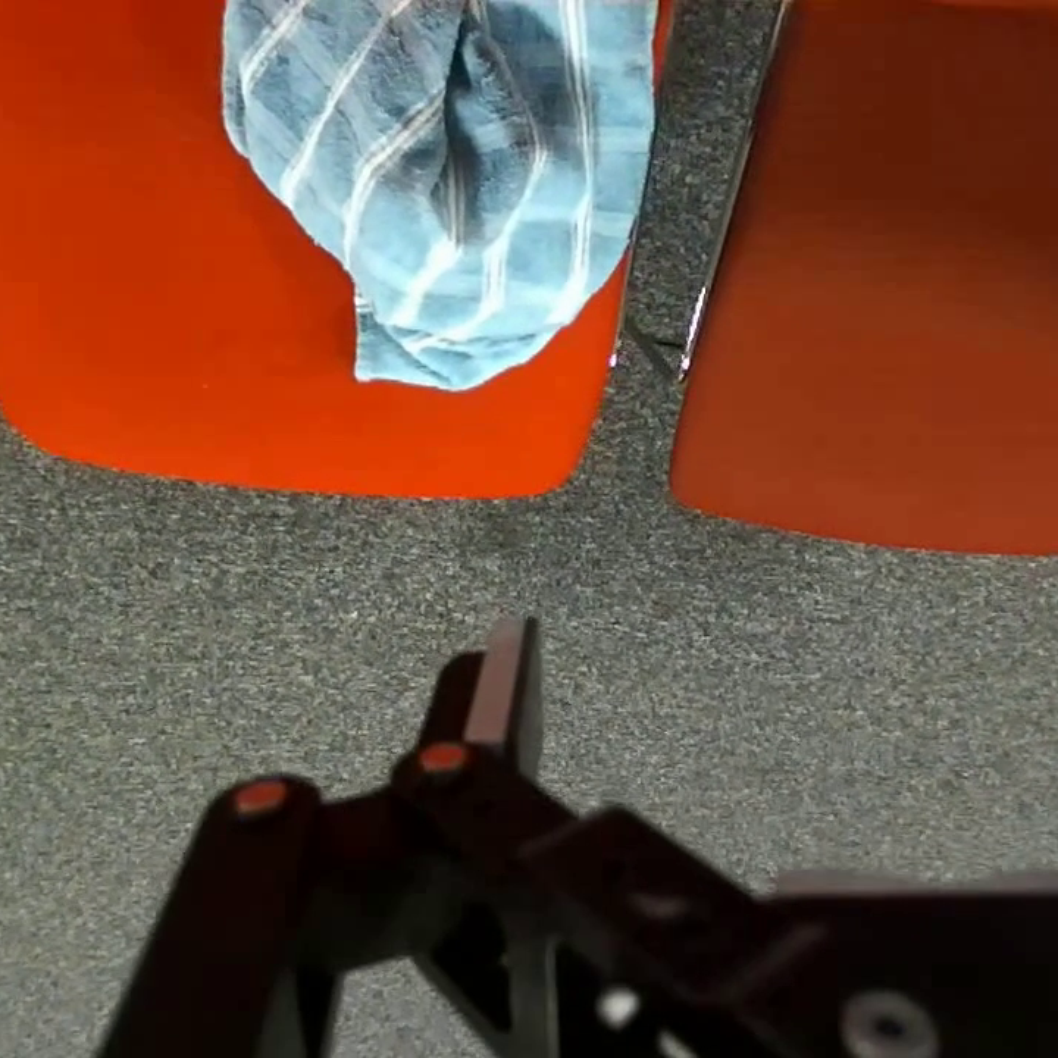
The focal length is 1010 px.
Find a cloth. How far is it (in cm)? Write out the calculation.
Pixel: (450, 206)
Endpoints: (274, 196), (641, 196)
Size in pixels = 641 − 274 = 367 px
Actual size ≈ 22.7 cm
Distance from the camera = focal length × actual size / size in pixels = 1010 × 22.7 / 367 = 62.5 cm
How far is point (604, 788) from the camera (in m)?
1.655
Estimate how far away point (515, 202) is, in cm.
59.3
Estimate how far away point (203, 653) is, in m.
1.405
